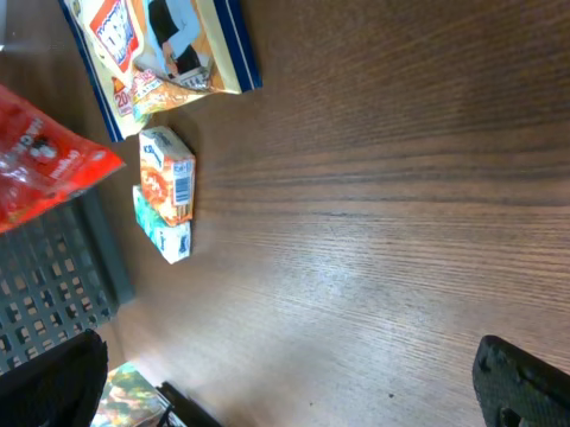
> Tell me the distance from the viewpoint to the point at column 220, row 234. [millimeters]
338
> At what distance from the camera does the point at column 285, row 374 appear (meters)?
0.333
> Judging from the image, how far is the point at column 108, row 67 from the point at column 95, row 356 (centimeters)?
30.1
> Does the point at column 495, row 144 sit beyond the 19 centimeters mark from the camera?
no
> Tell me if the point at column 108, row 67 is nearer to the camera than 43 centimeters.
yes
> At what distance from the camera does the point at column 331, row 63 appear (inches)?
7.3
